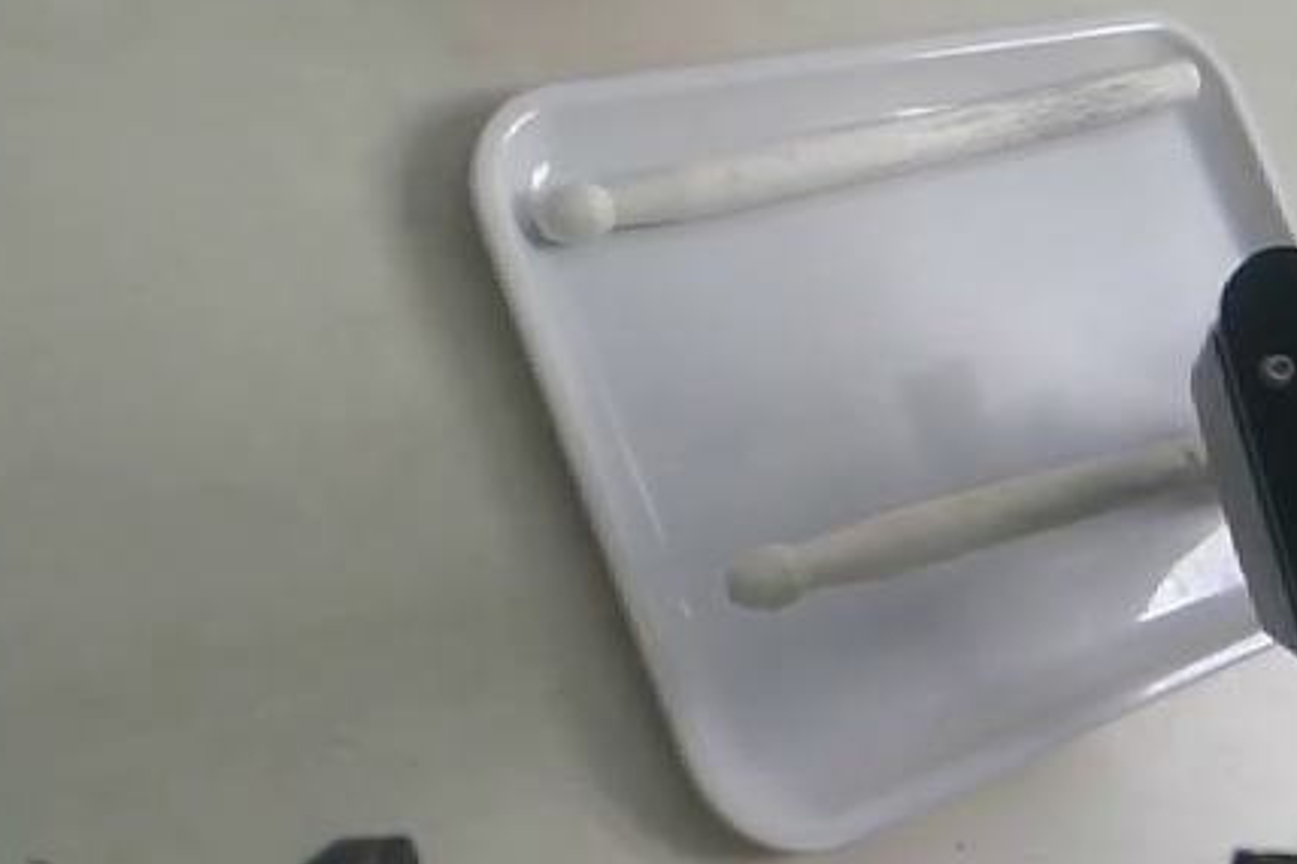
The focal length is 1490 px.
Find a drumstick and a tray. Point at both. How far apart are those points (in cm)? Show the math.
Drumstick: pixel (907, 144), depth ≈ 41.5 cm
Tray: pixel (807, 365), depth ≈ 38.7 cm
Difference across the image ≈ 7.0 cm
Depth difference = 41.5 - 38.7 = 2.8 cm
Straight-line distance = sqrt(difference across the image^2 + depth difference^2) = sqrt(7.0^2 + 2.8^2) = 7.5 cm
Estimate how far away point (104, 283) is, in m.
0.31
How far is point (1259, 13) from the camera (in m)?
0.51
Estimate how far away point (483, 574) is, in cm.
33.4
